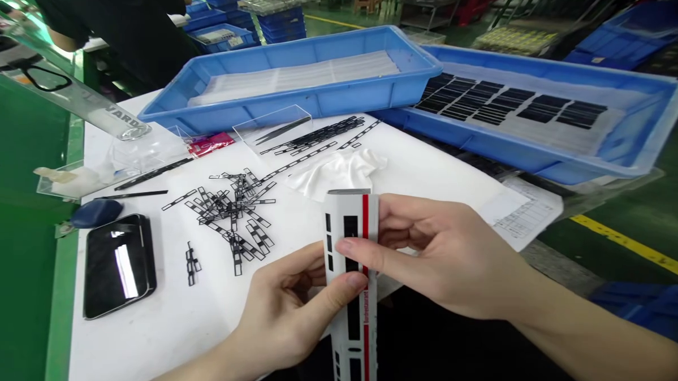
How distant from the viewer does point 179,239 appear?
0.255m

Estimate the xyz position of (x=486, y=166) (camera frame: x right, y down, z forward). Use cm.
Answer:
(31.3, -6.7, 40.4)

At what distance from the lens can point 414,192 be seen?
26.1 cm

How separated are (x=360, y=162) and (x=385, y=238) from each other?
0.524ft

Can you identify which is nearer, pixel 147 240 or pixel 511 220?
pixel 147 240

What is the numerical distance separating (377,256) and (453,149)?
0.448 metres

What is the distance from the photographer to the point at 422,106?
0.494m

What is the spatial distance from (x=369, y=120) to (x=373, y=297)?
362mm

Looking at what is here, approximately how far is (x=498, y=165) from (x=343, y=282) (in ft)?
1.519

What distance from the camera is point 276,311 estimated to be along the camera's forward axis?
0.124 metres

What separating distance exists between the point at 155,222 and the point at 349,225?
1.133 feet

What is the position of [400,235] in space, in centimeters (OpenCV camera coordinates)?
(4.8, 4.8, 14.5)

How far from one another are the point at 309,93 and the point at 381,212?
31.6 cm

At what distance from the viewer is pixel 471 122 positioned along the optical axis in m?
0.449

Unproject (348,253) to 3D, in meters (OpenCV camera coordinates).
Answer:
(0.006, 0.056, 0.120)

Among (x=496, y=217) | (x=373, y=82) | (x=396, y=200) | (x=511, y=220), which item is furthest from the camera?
(x=511, y=220)

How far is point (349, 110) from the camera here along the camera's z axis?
14.12 inches

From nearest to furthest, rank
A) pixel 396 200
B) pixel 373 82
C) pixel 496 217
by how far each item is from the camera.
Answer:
pixel 396 200 < pixel 496 217 < pixel 373 82

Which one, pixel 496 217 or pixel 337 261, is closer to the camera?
pixel 337 261

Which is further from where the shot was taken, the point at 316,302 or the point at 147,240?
the point at 147,240

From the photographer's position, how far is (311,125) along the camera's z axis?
1.147 ft

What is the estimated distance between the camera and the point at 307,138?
0.328 m

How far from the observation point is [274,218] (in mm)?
245
